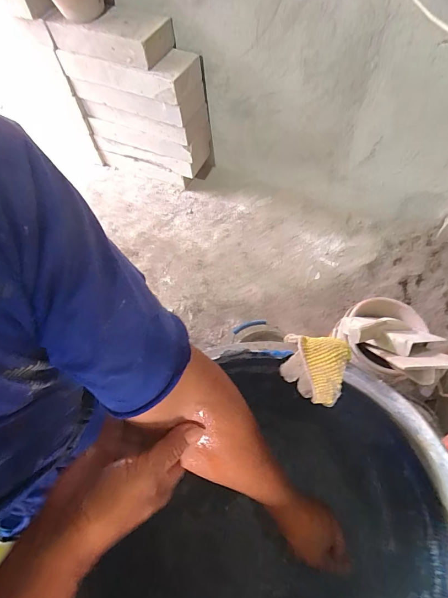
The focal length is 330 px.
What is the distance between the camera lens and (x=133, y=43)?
4.105ft

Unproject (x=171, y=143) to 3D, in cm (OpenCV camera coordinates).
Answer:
(-24.8, -73.8, 158.6)

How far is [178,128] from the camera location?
1.48m

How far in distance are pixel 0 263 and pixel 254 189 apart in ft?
6.00

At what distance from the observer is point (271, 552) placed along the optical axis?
469 millimetres

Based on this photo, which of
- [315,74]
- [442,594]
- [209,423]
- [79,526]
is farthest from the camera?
[315,74]

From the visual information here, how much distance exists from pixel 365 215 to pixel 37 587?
1.72m

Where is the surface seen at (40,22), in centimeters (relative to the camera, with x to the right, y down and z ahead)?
(-74.9, -112.7, 136.6)

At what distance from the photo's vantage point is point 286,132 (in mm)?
1509

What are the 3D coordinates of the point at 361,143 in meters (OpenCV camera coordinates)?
(0.573, -0.651, 1.391)

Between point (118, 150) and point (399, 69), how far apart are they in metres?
1.35

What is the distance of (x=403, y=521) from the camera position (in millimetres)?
476

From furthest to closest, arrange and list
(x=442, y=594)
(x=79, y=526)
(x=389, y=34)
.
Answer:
(x=389, y=34) > (x=442, y=594) > (x=79, y=526)

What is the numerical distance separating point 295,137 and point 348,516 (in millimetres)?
1473

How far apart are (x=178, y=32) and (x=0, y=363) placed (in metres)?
1.57

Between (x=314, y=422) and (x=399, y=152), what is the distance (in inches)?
49.68

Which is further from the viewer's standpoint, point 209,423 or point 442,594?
point 442,594

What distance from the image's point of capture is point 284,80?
1.26 m

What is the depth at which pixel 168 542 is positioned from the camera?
19.29 inches

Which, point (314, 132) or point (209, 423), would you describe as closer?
point (209, 423)

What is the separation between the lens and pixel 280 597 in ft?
1.47

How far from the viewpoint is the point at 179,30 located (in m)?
1.32

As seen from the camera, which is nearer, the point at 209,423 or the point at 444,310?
the point at 209,423
